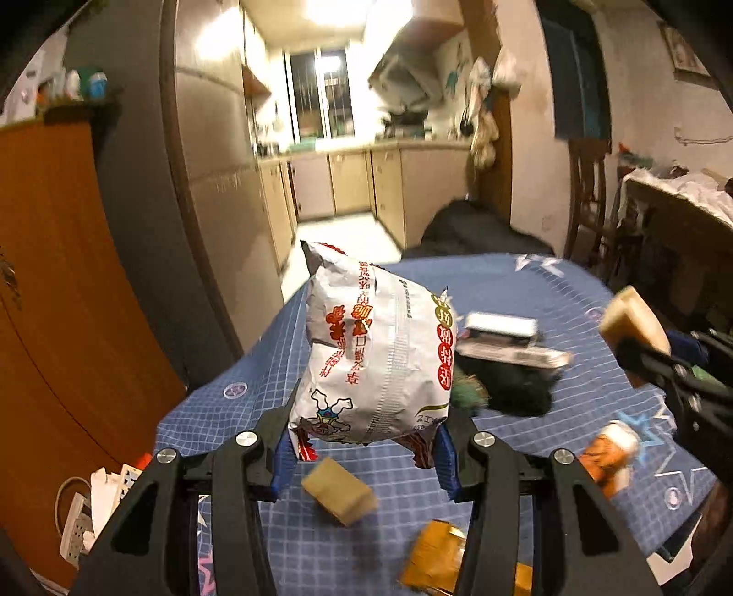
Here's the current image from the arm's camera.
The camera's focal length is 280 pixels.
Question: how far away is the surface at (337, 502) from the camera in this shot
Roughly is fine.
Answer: Around 6 inches

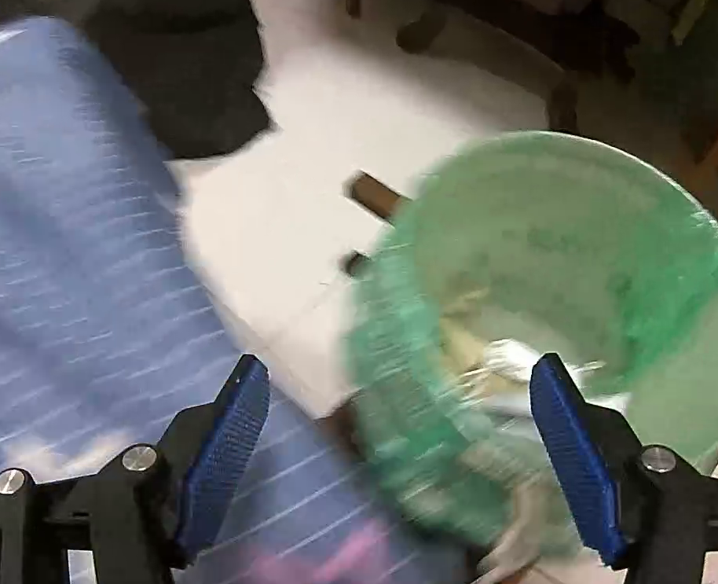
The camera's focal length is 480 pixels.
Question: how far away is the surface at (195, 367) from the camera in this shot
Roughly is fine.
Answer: Around 7 inches

